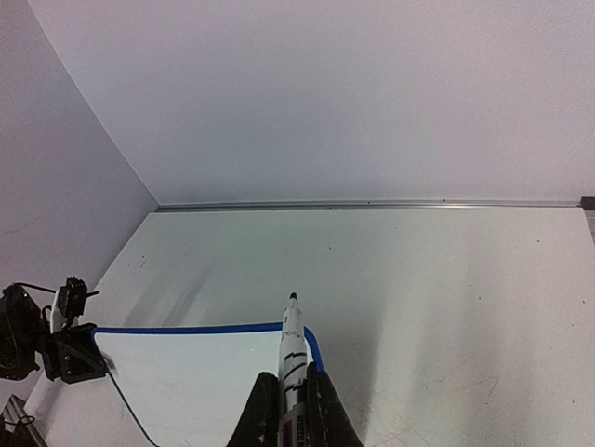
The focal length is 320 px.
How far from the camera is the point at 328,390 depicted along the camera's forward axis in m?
0.076

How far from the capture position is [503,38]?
1.032 ft

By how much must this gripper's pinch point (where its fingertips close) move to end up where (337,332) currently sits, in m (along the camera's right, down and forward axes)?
(0.065, 0.106, 0.350)

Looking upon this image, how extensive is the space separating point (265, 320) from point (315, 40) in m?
0.449

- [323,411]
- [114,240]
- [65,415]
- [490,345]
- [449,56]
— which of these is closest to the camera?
[323,411]

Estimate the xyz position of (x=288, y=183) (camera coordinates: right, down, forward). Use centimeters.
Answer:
(-0.5, -8.7, 69.4)

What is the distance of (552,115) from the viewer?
0.351 m

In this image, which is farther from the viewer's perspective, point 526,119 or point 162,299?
point 162,299

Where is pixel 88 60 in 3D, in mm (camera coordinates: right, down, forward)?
(-503, -406, 619)

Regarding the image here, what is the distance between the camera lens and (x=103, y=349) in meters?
0.341

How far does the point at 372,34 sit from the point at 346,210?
0.333 m

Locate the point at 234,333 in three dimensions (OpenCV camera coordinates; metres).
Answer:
(-0.049, 0.096, 0.266)

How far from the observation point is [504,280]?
1.276ft

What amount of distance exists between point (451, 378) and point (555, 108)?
1.351ft

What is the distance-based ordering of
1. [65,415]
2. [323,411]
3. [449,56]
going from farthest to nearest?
[65,415] > [449,56] > [323,411]

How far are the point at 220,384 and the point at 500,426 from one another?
0.321 m

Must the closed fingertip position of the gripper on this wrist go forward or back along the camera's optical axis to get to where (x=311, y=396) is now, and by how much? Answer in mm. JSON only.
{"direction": "back", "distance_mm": 18}

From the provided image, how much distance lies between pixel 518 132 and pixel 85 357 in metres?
0.695

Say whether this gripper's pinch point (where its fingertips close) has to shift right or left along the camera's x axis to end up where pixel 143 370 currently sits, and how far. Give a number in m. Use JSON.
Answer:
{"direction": "left", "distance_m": 0.176}

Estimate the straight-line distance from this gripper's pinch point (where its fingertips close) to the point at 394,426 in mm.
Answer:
319

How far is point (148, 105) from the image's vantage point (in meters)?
0.668

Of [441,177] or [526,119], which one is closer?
[526,119]

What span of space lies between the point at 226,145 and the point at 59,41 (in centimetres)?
56.5

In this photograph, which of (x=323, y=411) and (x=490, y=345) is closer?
(x=323, y=411)

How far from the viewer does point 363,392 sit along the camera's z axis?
36.5 cm

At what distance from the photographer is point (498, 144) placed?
1.417 feet

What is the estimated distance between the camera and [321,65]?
462mm
